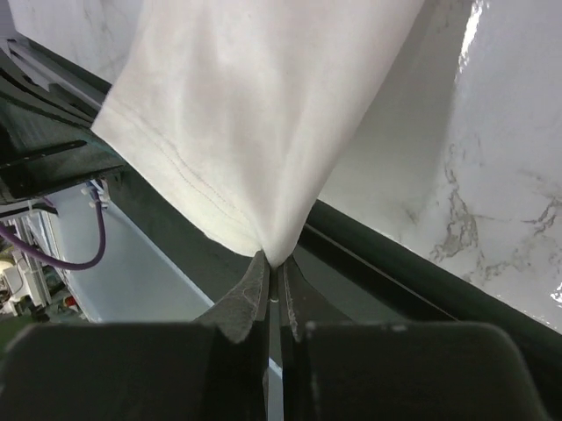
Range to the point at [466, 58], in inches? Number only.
4.7
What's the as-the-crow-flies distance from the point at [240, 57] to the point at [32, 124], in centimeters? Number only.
13.4
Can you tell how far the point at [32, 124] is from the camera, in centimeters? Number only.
20.0
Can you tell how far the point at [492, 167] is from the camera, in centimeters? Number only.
12.5
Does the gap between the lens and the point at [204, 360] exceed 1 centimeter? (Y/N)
Y.
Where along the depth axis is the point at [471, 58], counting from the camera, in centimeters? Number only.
11.9
